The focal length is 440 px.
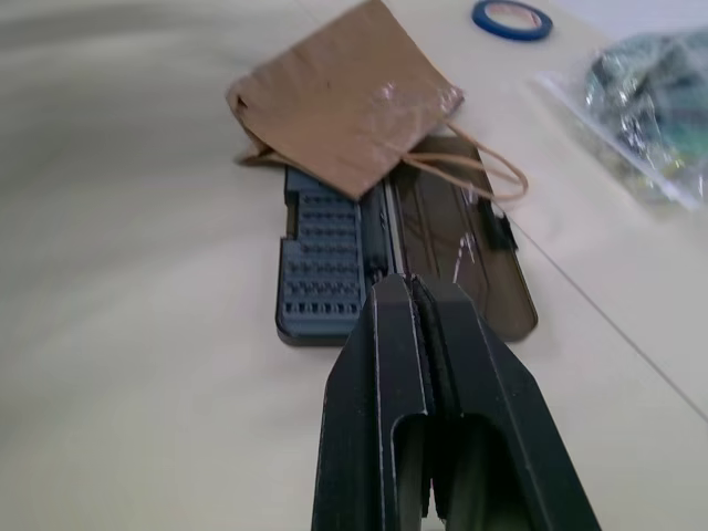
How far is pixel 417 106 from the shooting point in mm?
398

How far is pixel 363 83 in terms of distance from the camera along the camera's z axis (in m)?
0.40

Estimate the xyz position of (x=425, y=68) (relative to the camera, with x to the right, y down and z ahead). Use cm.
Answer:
(7.4, -19.4, 42.8)

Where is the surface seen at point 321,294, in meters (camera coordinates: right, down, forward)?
(-0.018, 0.018, 0.276)

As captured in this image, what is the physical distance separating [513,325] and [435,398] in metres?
0.24

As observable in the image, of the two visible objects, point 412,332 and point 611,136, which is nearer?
point 412,332

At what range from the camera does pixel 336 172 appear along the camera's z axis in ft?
1.09

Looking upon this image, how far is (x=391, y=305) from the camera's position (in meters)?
0.07

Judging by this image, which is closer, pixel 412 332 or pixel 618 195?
pixel 412 332

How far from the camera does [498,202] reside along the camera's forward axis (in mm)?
370

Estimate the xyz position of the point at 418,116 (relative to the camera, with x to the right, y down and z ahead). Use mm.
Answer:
(62, -133, 391)

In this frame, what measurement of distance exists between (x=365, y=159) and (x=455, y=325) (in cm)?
29.1

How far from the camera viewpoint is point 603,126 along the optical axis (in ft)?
1.29

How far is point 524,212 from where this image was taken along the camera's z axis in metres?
0.37

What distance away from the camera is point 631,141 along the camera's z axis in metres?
0.38

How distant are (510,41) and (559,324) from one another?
17.95 inches

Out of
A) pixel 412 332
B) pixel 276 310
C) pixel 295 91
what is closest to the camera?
pixel 412 332

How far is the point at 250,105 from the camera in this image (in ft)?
1.13

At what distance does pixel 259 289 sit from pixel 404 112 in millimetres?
214

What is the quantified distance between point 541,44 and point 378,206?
43.5cm

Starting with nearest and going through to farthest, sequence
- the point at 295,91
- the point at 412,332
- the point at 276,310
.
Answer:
the point at 412,332
the point at 276,310
the point at 295,91

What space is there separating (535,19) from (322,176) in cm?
50.5
